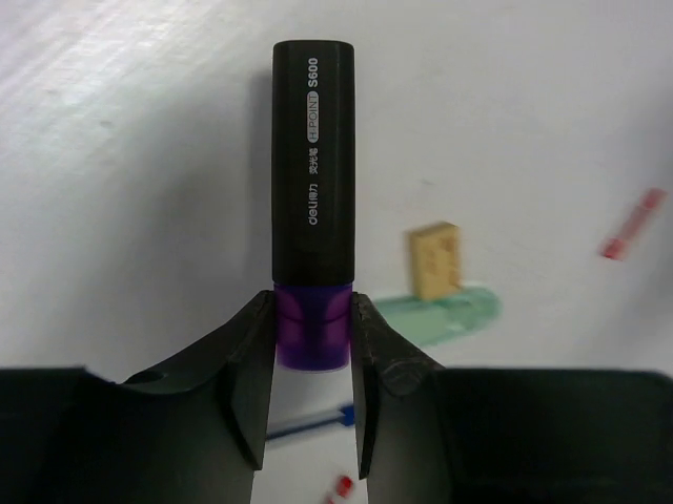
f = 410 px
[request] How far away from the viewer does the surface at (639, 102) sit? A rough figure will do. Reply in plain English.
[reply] 222 mm, roughly.
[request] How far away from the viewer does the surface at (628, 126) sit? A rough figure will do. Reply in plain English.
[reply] 225 mm, roughly.
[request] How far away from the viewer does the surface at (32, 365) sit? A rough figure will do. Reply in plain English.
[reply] 152 mm, roughly.
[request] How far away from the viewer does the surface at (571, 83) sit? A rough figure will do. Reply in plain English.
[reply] 201 mm, roughly.
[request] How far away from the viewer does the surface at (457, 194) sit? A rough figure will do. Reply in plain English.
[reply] 197 mm, roughly.
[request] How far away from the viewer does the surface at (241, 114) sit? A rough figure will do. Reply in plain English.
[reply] 151 mm, roughly.
